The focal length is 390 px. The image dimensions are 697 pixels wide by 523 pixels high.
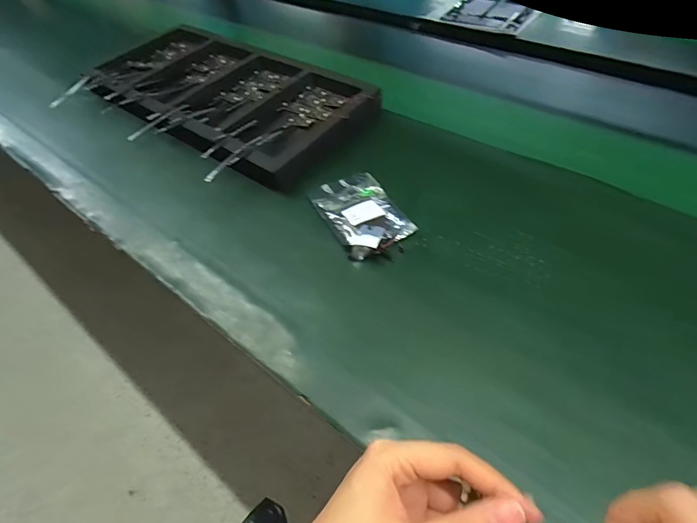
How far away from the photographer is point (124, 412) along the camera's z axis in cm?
106.3

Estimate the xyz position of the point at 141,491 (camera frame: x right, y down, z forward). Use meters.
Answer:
(-0.499, 0.556, 0.933)

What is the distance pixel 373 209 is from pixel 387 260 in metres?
0.069

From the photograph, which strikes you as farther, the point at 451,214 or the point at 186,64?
the point at 186,64

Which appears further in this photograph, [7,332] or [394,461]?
[7,332]

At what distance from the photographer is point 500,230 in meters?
0.409

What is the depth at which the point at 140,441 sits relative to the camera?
3.291 feet

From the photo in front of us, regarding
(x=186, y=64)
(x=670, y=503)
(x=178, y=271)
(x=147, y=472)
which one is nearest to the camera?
(x=670, y=503)

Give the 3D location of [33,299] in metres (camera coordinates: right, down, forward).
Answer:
(-1.029, 0.126, 1.265)

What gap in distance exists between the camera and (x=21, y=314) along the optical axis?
4.017 feet

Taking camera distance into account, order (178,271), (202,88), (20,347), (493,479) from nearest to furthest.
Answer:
(493,479) → (178,271) → (202,88) → (20,347)

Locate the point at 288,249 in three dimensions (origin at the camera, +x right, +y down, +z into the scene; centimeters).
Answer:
(-6.4, -1.2, 41.2)

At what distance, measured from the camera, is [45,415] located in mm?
1079

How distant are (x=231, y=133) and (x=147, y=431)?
2.847ft

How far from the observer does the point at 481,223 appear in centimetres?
42.0

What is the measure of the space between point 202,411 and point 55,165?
3.752ft

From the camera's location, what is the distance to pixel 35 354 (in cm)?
116.8

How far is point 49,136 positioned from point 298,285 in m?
0.563

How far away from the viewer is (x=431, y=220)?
42.8 cm

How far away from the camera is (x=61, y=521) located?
2.954 feet

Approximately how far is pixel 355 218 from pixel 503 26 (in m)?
0.620

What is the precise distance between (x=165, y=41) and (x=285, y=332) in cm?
74.2
